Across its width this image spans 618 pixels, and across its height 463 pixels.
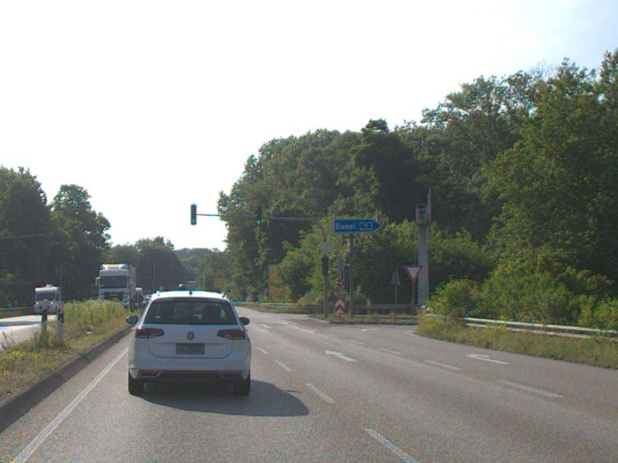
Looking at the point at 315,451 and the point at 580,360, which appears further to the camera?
the point at 580,360

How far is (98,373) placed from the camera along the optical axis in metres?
19.4

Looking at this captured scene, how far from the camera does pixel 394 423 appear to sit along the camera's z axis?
12773mm

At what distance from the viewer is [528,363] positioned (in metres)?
25.6

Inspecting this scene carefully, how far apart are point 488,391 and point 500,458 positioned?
24.4ft

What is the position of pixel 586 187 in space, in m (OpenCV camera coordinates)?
(10.95, -1.62, 44.52)

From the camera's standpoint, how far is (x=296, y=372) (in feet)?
67.0

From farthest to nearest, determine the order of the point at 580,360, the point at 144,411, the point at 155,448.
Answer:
the point at 580,360 → the point at 144,411 → the point at 155,448

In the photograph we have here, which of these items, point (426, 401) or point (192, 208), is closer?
point (426, 401)

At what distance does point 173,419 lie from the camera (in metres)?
12.6

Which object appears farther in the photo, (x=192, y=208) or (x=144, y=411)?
(x=192, y=208)

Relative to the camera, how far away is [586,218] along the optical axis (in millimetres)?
43470

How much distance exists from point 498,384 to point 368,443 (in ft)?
27.8

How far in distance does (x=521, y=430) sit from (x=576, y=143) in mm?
33915

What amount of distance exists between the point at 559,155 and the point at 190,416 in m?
35.7

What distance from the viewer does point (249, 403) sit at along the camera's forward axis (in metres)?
14.8

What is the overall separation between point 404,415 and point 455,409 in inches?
42.4

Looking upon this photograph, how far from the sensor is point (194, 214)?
6389 centimetres

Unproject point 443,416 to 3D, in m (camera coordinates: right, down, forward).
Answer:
(1.68, 2.22, 13.77)

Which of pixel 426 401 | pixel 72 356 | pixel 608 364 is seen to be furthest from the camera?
pixel 608 364

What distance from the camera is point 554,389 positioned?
18.1 m

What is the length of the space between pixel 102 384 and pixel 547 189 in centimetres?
3259

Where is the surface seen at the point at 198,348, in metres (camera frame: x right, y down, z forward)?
(-1.46, 1.48, 14.28)
